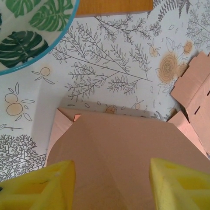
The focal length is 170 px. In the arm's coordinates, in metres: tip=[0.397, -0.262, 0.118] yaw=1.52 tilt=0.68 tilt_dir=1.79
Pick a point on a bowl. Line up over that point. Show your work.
Bowl: at (11, 39)
Going straight down, the gripper lands at: (94, 153)
Error right in the picture ≈ -0.029 m
Error up in the picture ≈ 0.070 m
Picture right, in the arm's axes = (cos(yaw), sin(yaw)) = (cos(1.52), sin(1.52)) = (0.051, 0.999)
Picture up, in the arm's axes = (-sin(yaw), cos(yaw)) = (-0.999, 0.051)
Move = error right × picture right + error up × picture up = -0.029 × (0.051, 0.999) + 0.070 × (-0.999, 0.051) = (-0.071, -0.025) m
Target = tip + move = (0.397, -0.262) + (-0.071, -0.025) = (0.326, -0.287) m
Distance to move = √((-0.071)² + (-0.025)²) = 0.075 m
Already lined up (within 0.02 m)? 0.075 ≥ 0.02, so no
